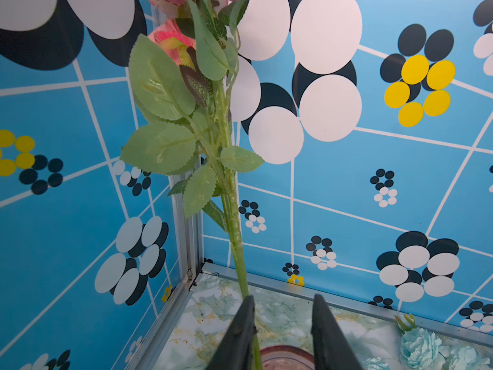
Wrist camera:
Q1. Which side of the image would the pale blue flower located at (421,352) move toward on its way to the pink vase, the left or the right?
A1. left

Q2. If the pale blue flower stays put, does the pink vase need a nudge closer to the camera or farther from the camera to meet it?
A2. farther

